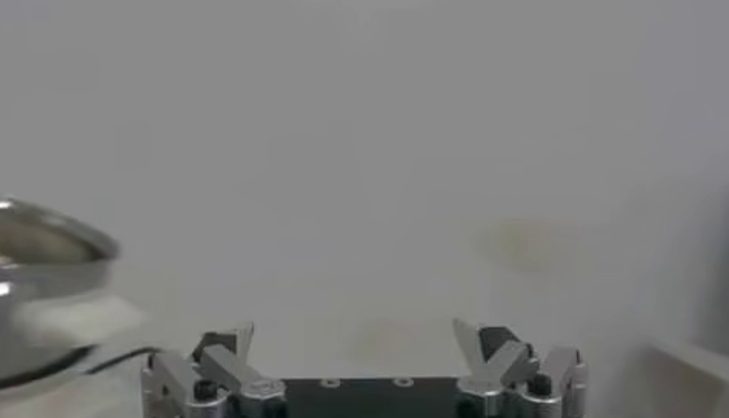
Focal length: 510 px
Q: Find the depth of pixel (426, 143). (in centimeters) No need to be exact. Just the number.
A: 69
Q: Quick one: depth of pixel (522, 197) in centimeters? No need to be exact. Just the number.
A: 70
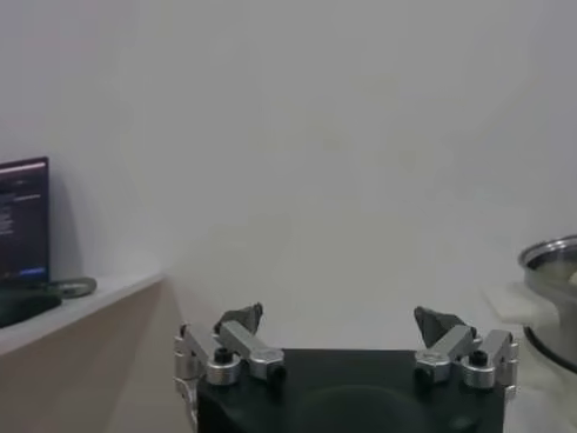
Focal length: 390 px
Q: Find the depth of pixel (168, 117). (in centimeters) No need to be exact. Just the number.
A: 78
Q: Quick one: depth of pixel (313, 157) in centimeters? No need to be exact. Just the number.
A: 73
